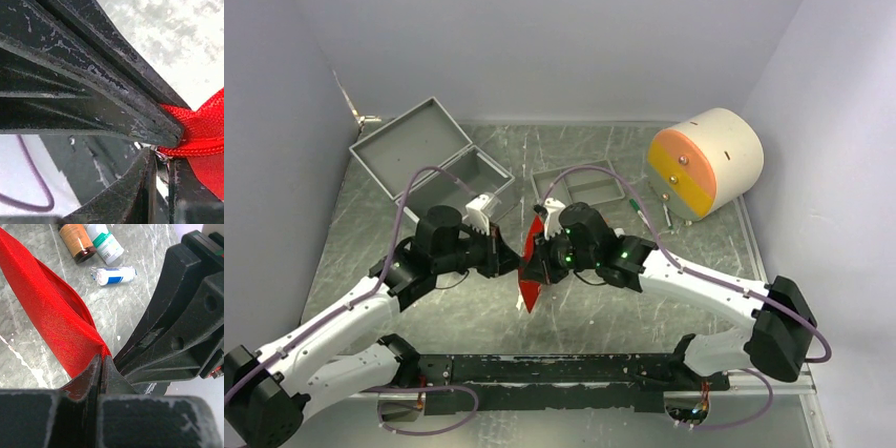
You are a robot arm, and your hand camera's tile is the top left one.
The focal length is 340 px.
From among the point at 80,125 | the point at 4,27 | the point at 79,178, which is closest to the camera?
the point at 4,27

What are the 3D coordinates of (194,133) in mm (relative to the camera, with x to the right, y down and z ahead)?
(30, 8, 120)

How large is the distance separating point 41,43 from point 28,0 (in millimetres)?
12

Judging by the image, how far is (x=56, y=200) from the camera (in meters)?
0.46

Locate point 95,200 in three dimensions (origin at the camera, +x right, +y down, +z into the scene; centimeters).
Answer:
(-0.4, 2.4, 9.3)

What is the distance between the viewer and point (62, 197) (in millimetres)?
450

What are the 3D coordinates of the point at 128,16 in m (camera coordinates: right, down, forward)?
(0.019, -0.107, 0.381)

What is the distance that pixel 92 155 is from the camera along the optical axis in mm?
412

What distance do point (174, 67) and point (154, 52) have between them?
31 mm

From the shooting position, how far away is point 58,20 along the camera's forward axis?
3.96 inches

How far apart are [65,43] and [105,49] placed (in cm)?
1.3

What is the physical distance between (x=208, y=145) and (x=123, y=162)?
266mm

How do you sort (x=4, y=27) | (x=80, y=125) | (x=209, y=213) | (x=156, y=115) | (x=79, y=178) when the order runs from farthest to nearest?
(x=79, y=178) > (x=80, y=125) > (x=156, y=115) > (x=4, y=27) > (x=209, y=213)

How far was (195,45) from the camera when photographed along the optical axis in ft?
1.05

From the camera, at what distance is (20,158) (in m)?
0.51

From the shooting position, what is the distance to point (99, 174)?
0.40 meters

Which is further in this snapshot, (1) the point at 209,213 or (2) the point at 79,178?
(2) the point at 79,178

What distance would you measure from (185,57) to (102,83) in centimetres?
24.2

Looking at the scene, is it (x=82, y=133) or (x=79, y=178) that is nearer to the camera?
(x=82, y=133)

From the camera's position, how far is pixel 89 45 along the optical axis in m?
0.10

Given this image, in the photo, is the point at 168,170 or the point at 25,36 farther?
the point at 168,170

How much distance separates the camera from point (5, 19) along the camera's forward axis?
0.09 meters

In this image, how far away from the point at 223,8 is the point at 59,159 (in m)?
0.28
